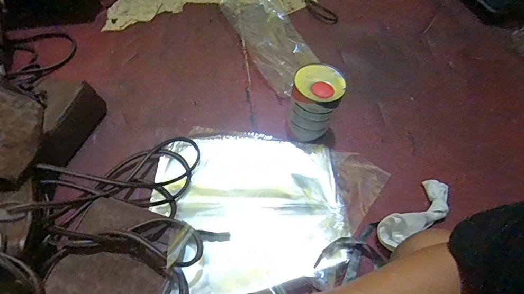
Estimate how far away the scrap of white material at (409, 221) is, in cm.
60.2
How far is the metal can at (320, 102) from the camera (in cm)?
66.7
